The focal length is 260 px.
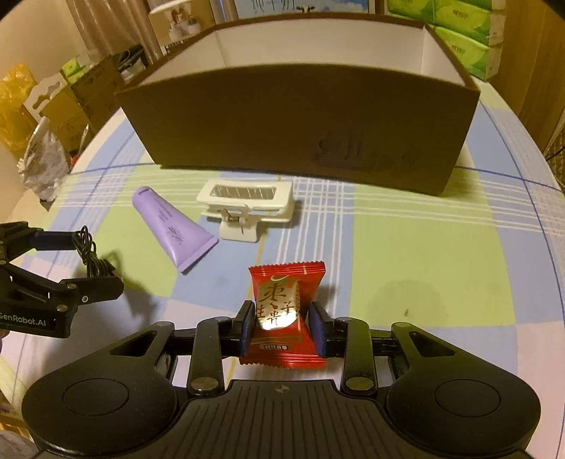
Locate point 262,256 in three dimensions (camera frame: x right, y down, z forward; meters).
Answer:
(-0.016, 0.011, 0.219)

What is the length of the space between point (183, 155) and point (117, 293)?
178 millimetres

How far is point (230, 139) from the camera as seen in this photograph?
9.41 inches

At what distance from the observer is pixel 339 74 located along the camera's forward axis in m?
0.153

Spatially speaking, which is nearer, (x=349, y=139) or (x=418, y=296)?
(x=418, y=296)

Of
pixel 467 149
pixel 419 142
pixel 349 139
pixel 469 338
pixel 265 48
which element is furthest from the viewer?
pixel 265 48

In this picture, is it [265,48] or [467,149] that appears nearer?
[467,149]

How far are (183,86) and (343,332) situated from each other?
226 millimetres

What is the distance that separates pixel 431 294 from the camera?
177mm

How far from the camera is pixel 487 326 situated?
15.2 cm

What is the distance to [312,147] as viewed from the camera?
0.732 feet

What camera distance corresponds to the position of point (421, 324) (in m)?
0.167

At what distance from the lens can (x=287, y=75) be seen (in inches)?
6.49

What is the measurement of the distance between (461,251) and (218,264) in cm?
21.2

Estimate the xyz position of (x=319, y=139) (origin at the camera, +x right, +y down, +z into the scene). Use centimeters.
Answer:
(3.2, -8.9, 21.3)

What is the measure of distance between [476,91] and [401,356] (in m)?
0.177

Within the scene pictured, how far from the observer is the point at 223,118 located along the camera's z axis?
0.711 ft

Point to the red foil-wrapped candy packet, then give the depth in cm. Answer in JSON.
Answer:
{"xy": [284, 318], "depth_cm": 12.5}
